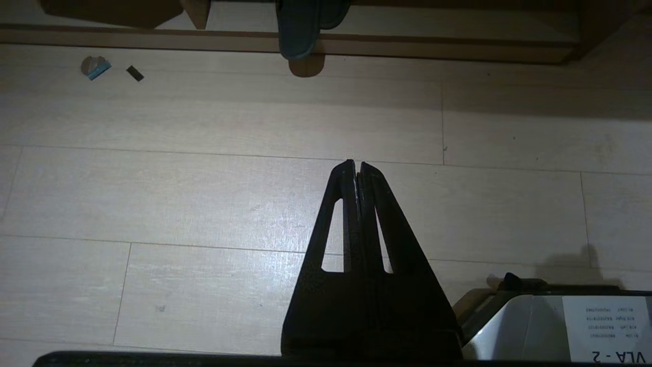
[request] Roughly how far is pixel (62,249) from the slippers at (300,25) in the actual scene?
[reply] 26.9 in
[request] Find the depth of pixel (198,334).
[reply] 25.5 in
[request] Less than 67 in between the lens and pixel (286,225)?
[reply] yes
